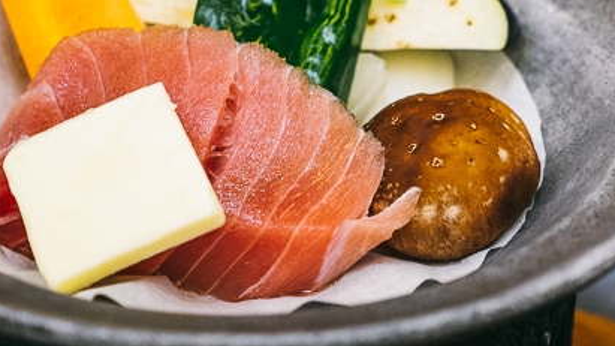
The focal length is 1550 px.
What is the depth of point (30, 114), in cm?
30.9
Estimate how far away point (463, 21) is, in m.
0.34
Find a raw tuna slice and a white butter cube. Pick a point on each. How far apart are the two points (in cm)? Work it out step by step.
Raw tuna slice: pixel (240, 149), depth ≈ 30.2 cm
White butter cube: pixel (109, 189), depth ≈ 28.4 cm
Gap across the image ≈ 2.4 cm
Depth gap = 30.2 − 28.4 = 1.8 cm
Straight-line distance = √(gap across the image² + depth gap²) = √(2.4² + 1.8²) = 3.0 cm
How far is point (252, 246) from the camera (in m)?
0.29
